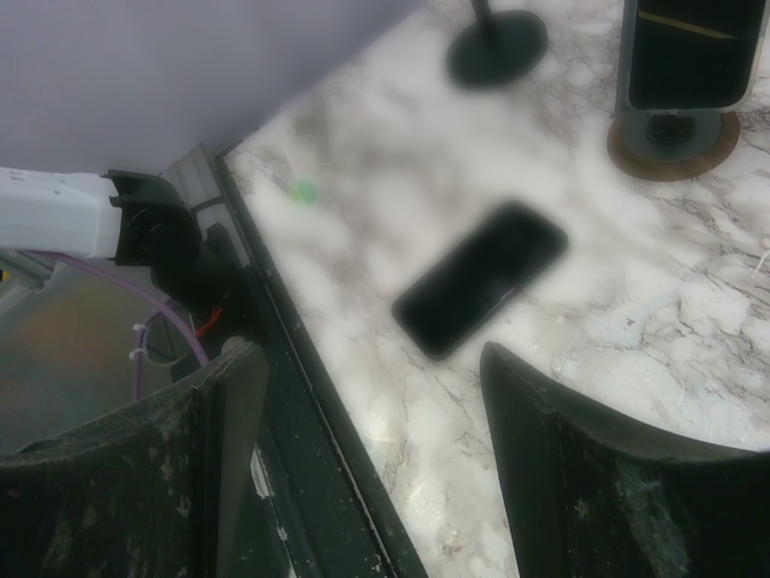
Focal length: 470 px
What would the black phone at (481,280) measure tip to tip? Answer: 15 cm.
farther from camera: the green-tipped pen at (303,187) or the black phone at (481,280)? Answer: The green-tipped pen.
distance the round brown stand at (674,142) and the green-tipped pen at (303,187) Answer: 36 cm.
